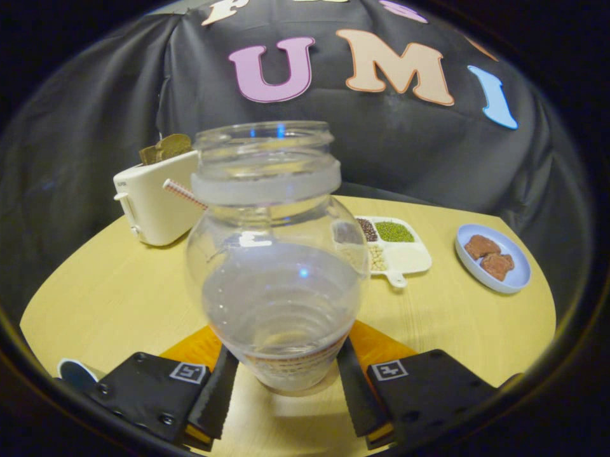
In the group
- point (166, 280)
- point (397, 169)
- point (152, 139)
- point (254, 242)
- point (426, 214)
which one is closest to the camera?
point (254, 242)

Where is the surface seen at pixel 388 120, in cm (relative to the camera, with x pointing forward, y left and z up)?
(51.7, -25.9, 37.6)

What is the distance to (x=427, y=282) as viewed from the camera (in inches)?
9.98

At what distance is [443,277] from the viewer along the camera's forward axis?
0.259 m

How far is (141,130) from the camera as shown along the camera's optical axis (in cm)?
61.2

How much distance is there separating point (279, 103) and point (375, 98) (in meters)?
0.315

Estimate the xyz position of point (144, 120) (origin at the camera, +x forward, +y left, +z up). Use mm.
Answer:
(600, 710, 584)

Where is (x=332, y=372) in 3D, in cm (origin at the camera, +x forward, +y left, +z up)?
(15.1, -2.9, -15.6)

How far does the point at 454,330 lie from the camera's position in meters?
0.175

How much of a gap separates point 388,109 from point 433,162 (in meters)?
0.232

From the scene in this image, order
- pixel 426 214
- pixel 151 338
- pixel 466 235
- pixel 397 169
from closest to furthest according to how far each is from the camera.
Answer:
pixel 151 338 → pixel 466 235 → pixel 426 214 → pixel 397 169

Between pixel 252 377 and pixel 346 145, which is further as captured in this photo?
pixel 346 145

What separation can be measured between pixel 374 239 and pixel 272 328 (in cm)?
29.7

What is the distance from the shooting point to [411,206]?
0.474 meters

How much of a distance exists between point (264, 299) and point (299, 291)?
1.2 centimetres

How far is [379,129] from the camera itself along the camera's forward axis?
54.5cm

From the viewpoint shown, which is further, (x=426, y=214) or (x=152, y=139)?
(x=152, y=139)

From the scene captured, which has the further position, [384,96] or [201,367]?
[384,96]

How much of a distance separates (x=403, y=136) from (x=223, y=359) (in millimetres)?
693

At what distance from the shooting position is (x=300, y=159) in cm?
5.8

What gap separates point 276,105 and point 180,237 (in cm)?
57.8

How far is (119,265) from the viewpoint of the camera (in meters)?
0.273

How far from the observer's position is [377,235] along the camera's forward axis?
0.341 metres
